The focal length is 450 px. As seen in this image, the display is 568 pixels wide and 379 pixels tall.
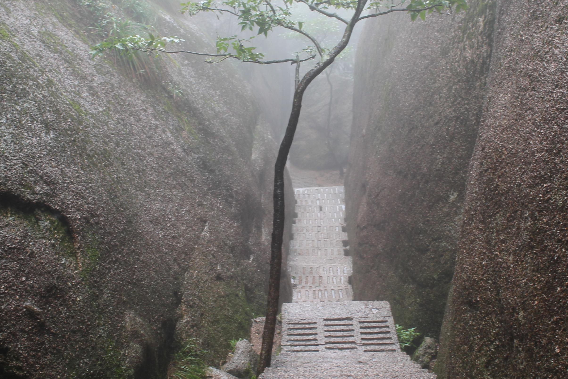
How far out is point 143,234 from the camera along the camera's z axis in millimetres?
4890

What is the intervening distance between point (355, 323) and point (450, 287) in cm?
160

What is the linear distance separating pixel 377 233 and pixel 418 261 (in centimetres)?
189

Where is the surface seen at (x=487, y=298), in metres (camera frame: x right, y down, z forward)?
(1.46, 0.78, 3.15)

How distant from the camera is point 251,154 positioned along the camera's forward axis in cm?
969

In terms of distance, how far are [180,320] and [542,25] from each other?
437 centimetres

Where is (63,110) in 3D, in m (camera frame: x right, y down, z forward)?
(-2.18, -0.79, 4.56)

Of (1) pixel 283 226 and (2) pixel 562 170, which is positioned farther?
(1) pixel 283 226

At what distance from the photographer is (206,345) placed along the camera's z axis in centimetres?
510

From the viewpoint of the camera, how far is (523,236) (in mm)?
2785

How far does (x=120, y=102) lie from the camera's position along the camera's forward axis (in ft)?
18.9

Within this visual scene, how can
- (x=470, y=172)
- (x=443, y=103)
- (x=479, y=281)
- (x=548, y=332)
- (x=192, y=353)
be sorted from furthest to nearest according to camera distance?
1. (x=443, y=103)
2. (x=192, y=353)
3. (x=470, y=172)
4. (x=479, y=281)
5. (x=548, y=332)

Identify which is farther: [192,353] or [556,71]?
[192,353]

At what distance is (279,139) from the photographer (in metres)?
15.3

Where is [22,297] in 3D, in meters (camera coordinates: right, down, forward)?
(-1.81, 0.75, 3.25)

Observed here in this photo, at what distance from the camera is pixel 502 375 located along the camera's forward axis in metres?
2.80

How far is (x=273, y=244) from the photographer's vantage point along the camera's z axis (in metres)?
5.11

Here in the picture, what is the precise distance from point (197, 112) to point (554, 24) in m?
5.86

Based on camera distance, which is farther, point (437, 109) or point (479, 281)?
point (437, 109)

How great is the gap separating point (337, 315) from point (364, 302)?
1.45 feet

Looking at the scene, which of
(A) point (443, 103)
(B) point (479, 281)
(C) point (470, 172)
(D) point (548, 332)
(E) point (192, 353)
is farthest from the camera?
(A) point (443, 103)

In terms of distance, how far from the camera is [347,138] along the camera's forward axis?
1628 cm

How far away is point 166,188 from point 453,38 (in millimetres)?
4250
